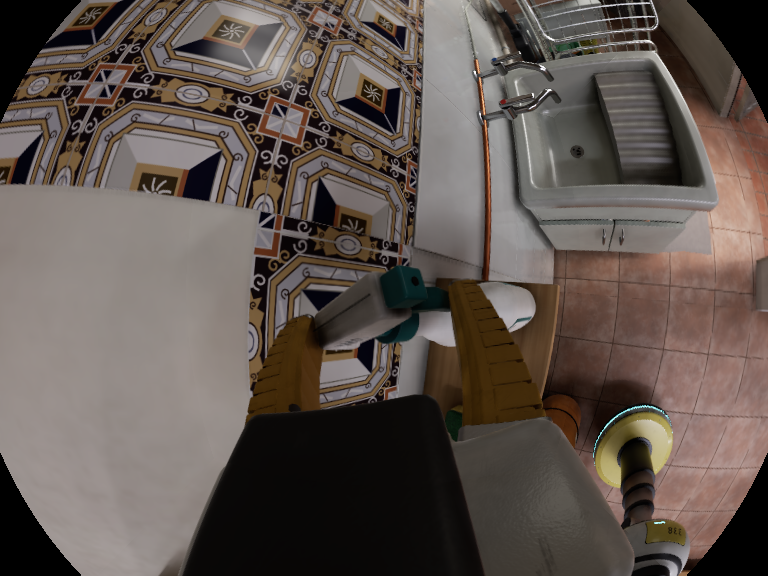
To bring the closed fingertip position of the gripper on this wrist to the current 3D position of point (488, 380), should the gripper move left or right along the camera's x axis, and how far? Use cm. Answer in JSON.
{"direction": "right", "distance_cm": 3.4}

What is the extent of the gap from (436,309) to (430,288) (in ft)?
0.042

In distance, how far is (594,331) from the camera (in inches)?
41.10

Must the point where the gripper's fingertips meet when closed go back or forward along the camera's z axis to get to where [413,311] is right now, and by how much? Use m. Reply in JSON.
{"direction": "back", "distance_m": 0.035}

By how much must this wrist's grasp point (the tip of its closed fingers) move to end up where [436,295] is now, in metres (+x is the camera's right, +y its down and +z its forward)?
(0.031, -0.016, -0.024)

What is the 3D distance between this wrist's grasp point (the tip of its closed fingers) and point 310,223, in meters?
0.149

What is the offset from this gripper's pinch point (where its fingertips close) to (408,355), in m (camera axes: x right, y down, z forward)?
(0.039, 0.085, 0.215)

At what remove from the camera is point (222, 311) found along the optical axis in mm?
202

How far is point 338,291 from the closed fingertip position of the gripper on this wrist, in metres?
0.132

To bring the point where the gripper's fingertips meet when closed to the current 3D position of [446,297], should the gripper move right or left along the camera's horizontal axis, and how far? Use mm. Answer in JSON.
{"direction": "right", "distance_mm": 40}

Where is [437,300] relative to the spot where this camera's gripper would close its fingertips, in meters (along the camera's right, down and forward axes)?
(0.032, -0.013, -0.025)

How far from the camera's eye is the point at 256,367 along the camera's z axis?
8.85 inches

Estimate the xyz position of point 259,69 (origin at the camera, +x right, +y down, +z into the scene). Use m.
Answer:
(-0.141, -0.248, 0.184)

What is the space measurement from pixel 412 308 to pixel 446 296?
0.035 metres

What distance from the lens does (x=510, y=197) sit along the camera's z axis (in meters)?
0.663

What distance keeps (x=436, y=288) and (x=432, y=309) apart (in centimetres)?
1.4

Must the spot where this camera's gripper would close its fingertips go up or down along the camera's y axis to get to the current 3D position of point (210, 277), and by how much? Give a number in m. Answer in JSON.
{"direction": "up", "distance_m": 0.030}

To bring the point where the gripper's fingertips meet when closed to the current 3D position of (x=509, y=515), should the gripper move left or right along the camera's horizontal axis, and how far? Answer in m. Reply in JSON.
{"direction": "right", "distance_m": 0.021}

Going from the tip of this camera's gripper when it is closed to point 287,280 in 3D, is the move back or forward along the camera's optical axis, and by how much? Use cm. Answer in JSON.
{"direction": "forward", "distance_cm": 7.7}

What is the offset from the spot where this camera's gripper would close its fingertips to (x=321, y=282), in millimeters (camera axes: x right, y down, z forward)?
(-68, -26, 105)
